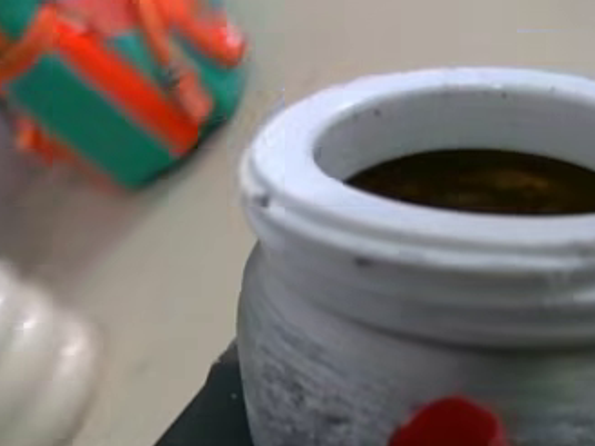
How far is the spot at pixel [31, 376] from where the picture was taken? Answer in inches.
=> 14.7 inches.
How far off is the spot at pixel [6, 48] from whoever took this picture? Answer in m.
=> 0.435 meters.
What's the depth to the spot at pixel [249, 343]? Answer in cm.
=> 6.2 centimeters.
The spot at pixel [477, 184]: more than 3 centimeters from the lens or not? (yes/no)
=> Yes.
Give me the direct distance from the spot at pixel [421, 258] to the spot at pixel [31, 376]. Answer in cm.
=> 36.0 centimeters.
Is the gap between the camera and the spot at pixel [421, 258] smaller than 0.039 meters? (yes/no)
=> No.
